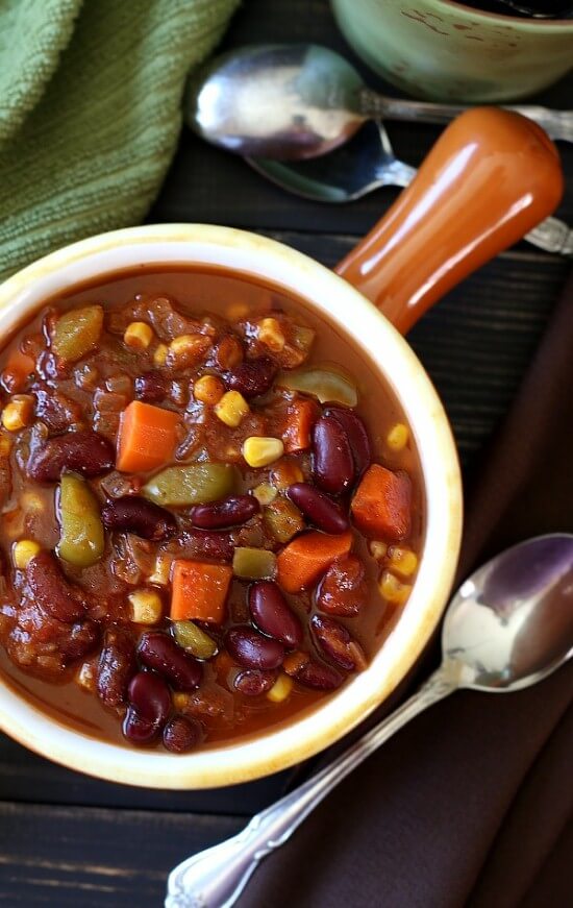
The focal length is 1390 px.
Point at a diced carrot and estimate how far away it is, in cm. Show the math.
Position in the image: (382, 504)
Edge pixels: (379, 464), (384, 541)
Apparent size = sqrt((384 - 379)**2 + (541 - 464)**2) = 77 px
Actual size ~ 1.9 cm
Distance from the camera = focal length * actual size / apparent size = 1390 * 1.9 / 77 = 34.3 cm
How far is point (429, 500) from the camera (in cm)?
34.2
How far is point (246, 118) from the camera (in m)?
0.40
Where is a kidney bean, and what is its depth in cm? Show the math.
Position in the image: (71, 457)
Edge pixels: (27, 464), (113, 448)
Apparent size = sqrt((113 - 27)**2 + (464 - 448)**2) = 87 px
Actual size ~ 2.1 cm
Distance from the camera = focal length * actual size / apparent size = 1390 * 2.1 / 87 = 33.6 cm
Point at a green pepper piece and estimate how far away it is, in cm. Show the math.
Position in the image: (191, 484)
Edge pixels: (142, 492), (237, 477)
Apparent size = sqrt((237 - 142)**2 + (492 - 477)**2) = 96 px
Actual size ~ 2.3 cm
Distance from the camera = focal length * actual size / apparent size = 1390 * 2.3 / 96 = 33.3 cm
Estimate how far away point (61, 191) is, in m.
0.39
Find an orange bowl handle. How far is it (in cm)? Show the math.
Position in the image: (456, 212)
Edge pixels: (371, 299), (540, 128)
Apparent size = sqrt((540 - 371)**2 + (299 - 128)**2) = 240 px
Actual size ~ 6.1 cm
Distance from the camera = focal length * actual size / apparent size = 1390 * 6.1 / 240 = 35.3 cm
